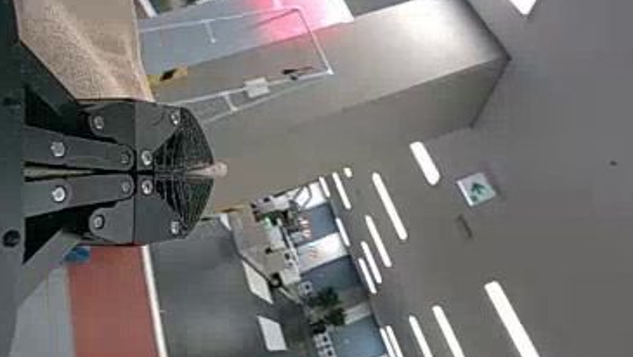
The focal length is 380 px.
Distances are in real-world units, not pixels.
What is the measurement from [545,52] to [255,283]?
6.081m

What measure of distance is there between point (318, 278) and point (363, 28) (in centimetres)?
1375.6

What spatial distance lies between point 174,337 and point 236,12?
95.35 inches

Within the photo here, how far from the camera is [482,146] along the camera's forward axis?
2903 mm

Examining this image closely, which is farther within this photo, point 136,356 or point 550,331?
point 550,331

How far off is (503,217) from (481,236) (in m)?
0.566

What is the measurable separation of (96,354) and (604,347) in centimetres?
300.2

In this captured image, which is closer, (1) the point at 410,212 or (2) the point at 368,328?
(1) the point at 410,212

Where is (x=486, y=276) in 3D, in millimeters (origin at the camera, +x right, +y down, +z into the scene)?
(1710, 985, 3694)

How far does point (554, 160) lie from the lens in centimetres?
218.8

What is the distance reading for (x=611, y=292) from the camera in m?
2.104

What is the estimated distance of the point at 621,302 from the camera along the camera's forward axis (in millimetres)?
2053

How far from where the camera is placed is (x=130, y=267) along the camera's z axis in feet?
8.559

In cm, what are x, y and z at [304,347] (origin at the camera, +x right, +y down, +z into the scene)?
(-32.3, 477.9, 1075.4)

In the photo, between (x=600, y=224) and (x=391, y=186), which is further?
(x=391, y=186)

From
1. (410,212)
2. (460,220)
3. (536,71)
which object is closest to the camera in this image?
(536,71)

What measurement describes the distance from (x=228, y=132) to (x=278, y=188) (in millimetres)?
716

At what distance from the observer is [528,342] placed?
328.6 centimetres

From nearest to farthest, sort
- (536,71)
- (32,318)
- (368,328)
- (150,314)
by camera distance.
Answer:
1. (32,318)
2. (536,71)
3. (150,314)
4. (368,328)

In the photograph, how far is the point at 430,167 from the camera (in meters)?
4.087

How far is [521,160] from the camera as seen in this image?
2.502 meters

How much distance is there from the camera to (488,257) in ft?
11.460

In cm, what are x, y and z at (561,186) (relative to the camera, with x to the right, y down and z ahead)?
(149.4, 4.8, 220.2)
